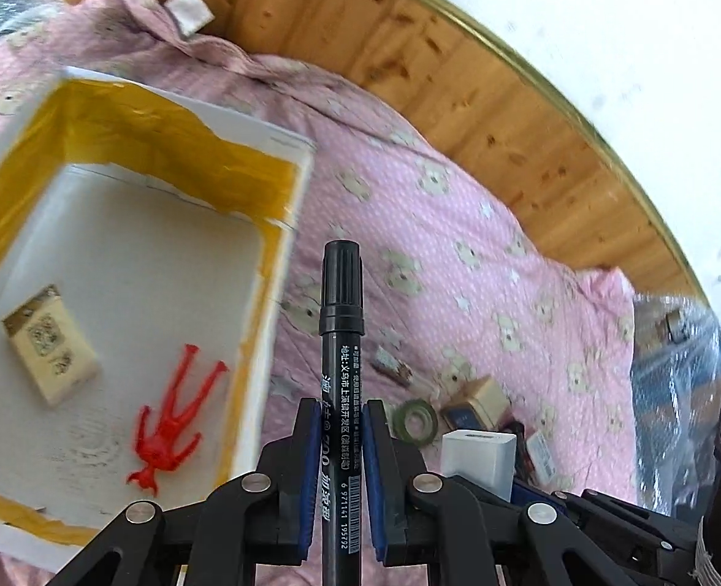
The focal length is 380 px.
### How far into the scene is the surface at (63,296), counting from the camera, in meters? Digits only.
0.235

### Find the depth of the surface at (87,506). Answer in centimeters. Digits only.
18.4

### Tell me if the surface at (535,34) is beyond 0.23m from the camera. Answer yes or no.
yes

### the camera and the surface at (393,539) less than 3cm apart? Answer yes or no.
no

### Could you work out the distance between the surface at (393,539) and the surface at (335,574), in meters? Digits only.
0.062

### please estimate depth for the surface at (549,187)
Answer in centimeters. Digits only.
51.6

